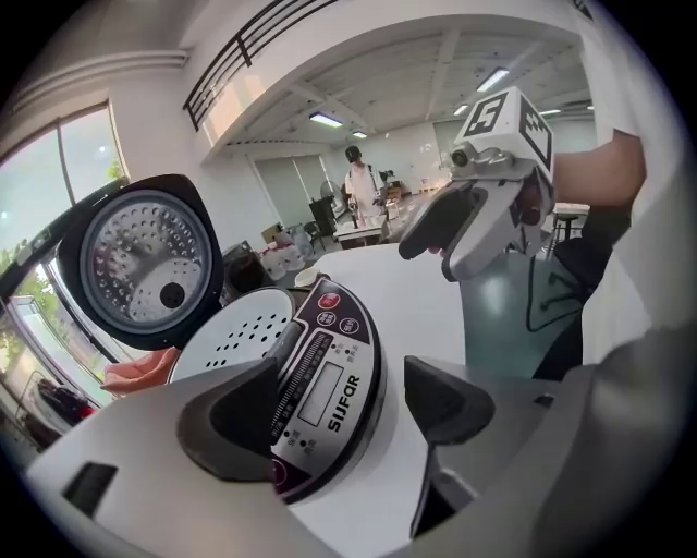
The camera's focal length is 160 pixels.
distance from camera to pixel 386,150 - 478 cm
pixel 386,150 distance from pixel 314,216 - 356 cm
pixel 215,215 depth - 231 cm
